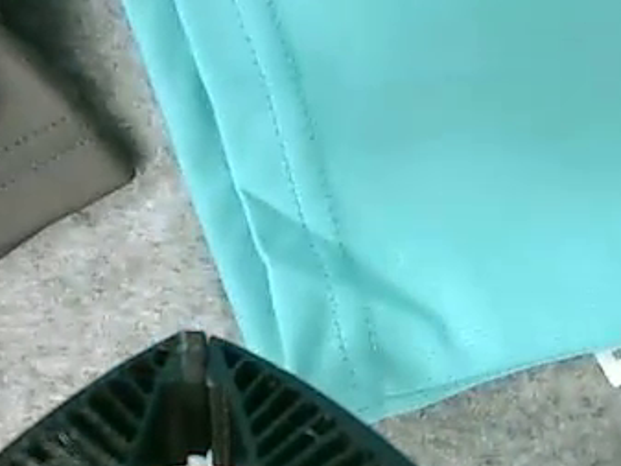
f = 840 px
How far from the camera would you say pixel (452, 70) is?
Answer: approximately 0.159 meters
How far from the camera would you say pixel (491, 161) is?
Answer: approximately 0.163 meters
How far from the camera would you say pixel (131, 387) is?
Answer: approximately 0.113 meters
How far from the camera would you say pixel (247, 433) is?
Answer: approximately 0.103 meters
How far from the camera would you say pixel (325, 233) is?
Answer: approximately 0.167 meters
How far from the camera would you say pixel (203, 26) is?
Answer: approximately 0.156 meters
